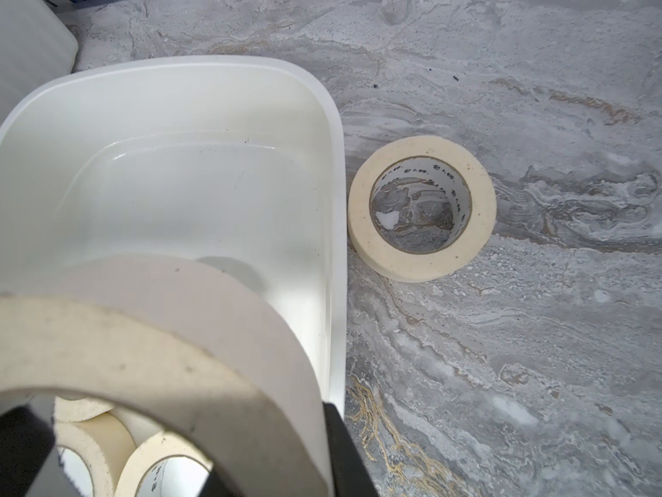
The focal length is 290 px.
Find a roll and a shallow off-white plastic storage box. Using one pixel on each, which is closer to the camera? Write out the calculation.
Roll: pixel (429, 160), depth ≈ 25.9 cm
Shallow off-white plastic storage box: pixel (177, 156), depth ≈ 33.8 cm
Depths: 25.9 < 33.8
Answer: roll
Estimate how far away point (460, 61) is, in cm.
30.7
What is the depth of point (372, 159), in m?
0.264
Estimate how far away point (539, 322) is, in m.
0.248
